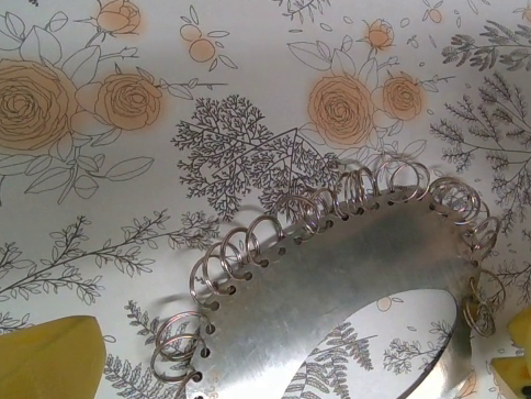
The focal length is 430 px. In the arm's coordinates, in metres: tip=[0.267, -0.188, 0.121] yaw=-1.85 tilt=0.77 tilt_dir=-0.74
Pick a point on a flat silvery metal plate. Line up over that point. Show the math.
Flat silvery metal plate: pixel (325, 276)
Where the gripper would land: (217, 304)
Gap right in the picture: about 0.052 m
Gap up in the picture: about 0.012 m
Picture right, in the arm's axes = (cos(yaw), sin(yaw)) = (cos(-1.85), sin(-1.85)) = (-0.276, -0.961)
Picture up, in the arm's axes = (-sin(yaw), cos(yaw)) = (0.961, -0.276)
Move = gap right * picture right + gap up * picture up = 0.052 * (-0.276, -0.961) + 0.012 * (0.961, -0.276) = (-0.003, -0.053) m
Goal = tip + move = (0.267, -0.188) + (-0.003, -0.053) = (0.264, -0.241) m
Distance to move = sqrt((-0.003)^2 + (-0.053)^2) = 0.053 m
Lined up already (within 0.02 m)? 0.053 >= 0.02, so no
